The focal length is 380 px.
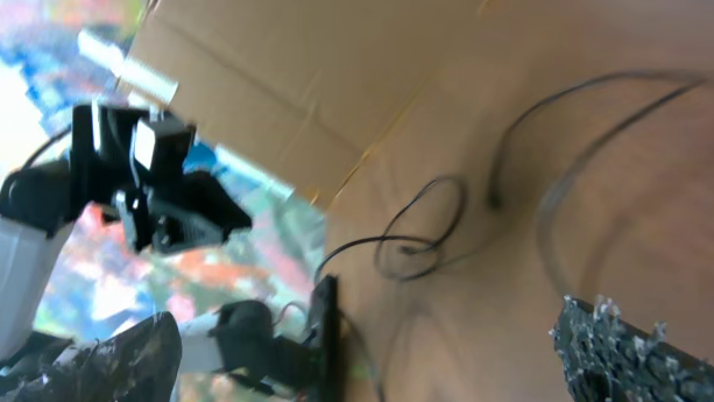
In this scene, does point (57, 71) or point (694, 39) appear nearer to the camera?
point (694, 39)

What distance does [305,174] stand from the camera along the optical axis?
102.6cm

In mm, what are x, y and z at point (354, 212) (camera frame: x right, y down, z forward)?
(-5, 25, 825)

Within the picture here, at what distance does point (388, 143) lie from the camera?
2.856ft

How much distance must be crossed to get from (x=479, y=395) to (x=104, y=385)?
30.9cm

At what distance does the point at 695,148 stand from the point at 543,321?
6.45 inches

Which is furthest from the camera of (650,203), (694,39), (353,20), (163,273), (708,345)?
(163,273)

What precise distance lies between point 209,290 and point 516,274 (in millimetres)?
999

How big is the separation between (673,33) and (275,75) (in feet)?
2.460

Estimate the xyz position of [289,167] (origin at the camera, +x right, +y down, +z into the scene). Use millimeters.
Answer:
(-181, -91, 1015)

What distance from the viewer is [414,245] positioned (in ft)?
1.742

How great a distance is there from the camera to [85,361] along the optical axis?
69 millimetres

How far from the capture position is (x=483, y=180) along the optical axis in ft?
1.529

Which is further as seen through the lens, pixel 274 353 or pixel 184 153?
pixel 274 353

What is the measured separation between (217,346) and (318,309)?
0.201 metres

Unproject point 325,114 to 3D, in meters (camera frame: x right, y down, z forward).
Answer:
(-0.078, -0.216, 0.946)

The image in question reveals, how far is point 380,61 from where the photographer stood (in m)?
0.886

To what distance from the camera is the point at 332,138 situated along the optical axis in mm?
977

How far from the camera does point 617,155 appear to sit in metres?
0.315

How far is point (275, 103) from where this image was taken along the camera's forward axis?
0.927 m

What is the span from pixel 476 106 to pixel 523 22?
159 millimetres

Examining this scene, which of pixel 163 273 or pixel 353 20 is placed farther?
pixel 163 273

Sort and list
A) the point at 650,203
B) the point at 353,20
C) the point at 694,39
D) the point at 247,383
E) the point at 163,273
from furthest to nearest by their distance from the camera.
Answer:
the point at 163,273 > the point at 353,20 > the point at 247,383 > the point at 694,39 > the point at 650,203
